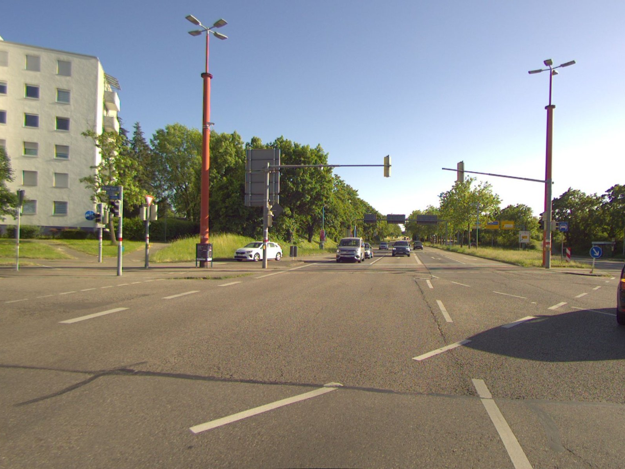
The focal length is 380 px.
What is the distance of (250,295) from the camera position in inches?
384

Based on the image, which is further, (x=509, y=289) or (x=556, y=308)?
(x=509, y=289)

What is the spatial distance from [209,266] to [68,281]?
24.3 ft

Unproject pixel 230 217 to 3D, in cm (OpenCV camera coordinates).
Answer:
(-877, -179, 4154)

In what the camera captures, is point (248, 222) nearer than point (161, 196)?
Yes

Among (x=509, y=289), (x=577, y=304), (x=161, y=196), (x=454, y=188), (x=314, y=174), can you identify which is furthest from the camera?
(x=161, y=196)

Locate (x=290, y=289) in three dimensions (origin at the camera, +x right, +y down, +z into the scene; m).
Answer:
(-0.64, 1.50, 10.97)

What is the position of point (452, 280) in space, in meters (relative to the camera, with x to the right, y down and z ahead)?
(5.12, 1.60, 13.87)

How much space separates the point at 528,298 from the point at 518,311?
192 centimetres

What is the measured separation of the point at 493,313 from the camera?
7.59 meters

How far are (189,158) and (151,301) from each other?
6446 cm

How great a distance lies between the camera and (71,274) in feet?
45.8

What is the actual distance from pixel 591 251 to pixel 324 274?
15.0 metres

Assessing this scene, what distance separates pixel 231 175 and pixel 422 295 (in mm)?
41019

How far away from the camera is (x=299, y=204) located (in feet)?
196

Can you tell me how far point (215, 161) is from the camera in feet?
196

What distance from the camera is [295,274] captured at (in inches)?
607

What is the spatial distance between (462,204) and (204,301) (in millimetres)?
57428

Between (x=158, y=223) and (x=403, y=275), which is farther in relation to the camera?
(x=158, y=223)

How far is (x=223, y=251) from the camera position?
3059 centimetres

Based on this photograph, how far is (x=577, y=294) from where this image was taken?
1034 centimetres

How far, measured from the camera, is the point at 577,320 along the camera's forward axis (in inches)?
274

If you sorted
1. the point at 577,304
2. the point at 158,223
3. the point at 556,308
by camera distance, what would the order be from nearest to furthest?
1. the point at 556,308
2. the point at 577,304
3. the point at 158,223
